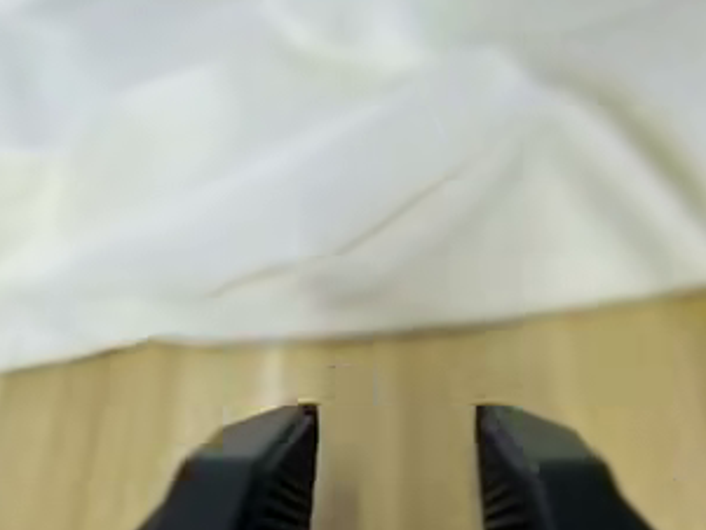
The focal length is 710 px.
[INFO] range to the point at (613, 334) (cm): 12.4
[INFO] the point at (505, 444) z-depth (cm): 8.5
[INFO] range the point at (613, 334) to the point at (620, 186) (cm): 2.8
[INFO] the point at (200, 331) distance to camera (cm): 16.4
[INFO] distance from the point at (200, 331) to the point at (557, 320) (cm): 8.1
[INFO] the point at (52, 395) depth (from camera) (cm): 17.6
